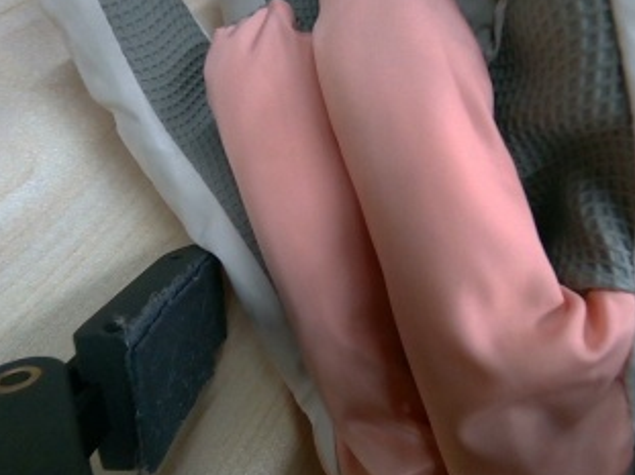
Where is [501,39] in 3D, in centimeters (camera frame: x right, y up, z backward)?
(2.9, 3.1, -6.8)

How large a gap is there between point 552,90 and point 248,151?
4.8cm

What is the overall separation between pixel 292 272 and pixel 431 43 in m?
0.040

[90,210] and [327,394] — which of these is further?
[90,210]

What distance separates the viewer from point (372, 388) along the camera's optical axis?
0.073m

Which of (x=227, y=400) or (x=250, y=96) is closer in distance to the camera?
(x=250, y=96)

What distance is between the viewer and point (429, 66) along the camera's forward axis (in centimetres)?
6.1

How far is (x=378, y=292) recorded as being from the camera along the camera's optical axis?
0.235 ft

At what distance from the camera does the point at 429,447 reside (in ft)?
0.235

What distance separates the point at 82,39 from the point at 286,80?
0.037 metres

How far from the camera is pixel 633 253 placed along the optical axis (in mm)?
60

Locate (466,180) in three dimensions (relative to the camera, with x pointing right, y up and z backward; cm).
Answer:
(2.1, 0.8, -5.9)

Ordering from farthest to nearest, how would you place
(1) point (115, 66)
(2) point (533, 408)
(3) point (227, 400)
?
(3) point (227, 400), (1) point (115, 66), (2) point (533, 408)

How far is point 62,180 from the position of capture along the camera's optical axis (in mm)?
102

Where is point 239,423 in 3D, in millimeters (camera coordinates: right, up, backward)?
(-17, -42, -101)

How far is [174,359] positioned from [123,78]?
0.049 meters

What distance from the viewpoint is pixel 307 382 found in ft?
0.281

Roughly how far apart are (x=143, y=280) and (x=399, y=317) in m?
0.042

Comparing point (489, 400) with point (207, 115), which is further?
point (207, 115)

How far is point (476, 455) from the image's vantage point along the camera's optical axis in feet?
0.209

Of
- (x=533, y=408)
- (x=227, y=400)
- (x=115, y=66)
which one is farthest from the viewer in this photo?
(x=227, y=400)

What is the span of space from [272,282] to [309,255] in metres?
0.016

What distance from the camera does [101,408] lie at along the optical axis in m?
0.064
